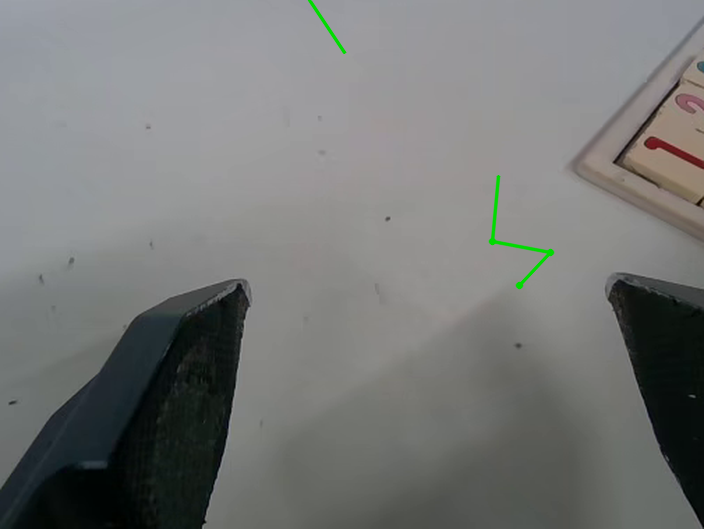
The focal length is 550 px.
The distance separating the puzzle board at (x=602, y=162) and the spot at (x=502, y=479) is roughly 4 inches.
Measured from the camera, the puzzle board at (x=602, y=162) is 7 inches away.
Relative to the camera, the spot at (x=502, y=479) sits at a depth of 4 inches.
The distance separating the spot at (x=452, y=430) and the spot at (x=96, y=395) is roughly 3 inches.
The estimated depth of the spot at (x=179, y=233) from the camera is 5 inches.
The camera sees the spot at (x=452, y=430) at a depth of 4 inches.
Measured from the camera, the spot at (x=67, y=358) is 4 inches away.
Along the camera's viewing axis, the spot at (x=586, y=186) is 7 inches out.
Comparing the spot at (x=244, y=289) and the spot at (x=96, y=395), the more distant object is the spot at (x=244, y=289).
